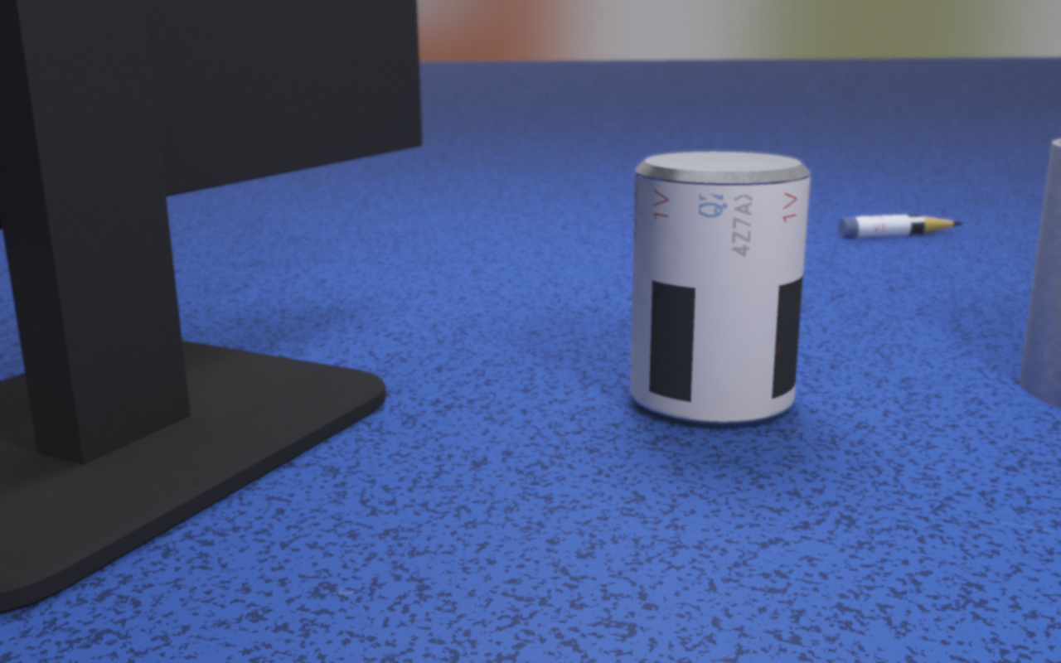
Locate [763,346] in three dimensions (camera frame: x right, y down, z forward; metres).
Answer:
(0.097, 0.006, 0.427)

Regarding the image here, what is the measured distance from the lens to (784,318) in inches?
16.95

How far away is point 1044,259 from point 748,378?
15.4 centimetres

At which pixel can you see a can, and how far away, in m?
(717, 286), 0.418 m

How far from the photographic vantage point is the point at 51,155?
355 mm

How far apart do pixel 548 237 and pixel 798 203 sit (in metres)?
0.428

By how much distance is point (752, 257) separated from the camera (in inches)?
16.31

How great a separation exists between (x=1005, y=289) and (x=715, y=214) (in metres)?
0.344

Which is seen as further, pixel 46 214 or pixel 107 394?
pixel 107 394

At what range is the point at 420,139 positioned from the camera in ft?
2.013

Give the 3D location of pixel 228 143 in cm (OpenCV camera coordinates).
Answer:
(-13.8, -8.6, 46.9)

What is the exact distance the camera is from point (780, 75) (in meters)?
3.318

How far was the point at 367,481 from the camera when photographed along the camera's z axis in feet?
1.285

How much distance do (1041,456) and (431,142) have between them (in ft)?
3.945

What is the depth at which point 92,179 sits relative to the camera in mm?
372

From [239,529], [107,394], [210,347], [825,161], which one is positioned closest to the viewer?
[239,529]

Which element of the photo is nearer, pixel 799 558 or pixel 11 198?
pixel 799 558

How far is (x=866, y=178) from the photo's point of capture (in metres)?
1.135
